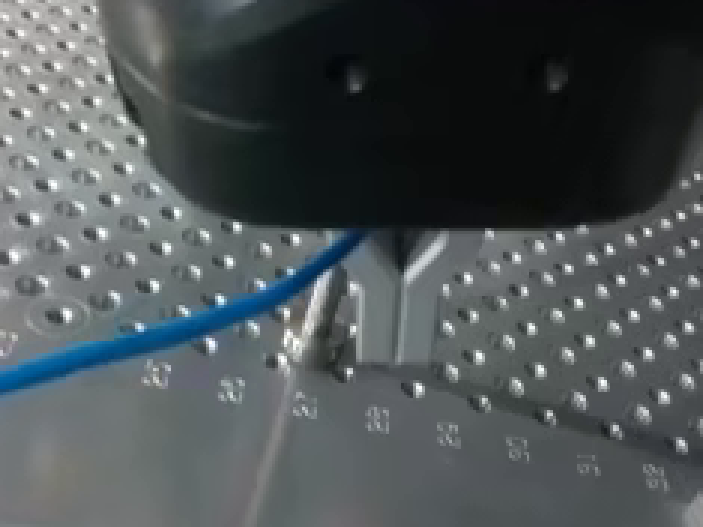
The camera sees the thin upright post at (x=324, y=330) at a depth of 25.4 centimetres.
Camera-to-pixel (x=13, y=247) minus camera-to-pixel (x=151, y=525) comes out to 6.4 centimetres.
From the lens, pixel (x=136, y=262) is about 27.1 centimetres away.
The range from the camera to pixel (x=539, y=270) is 32.4 centimetres.
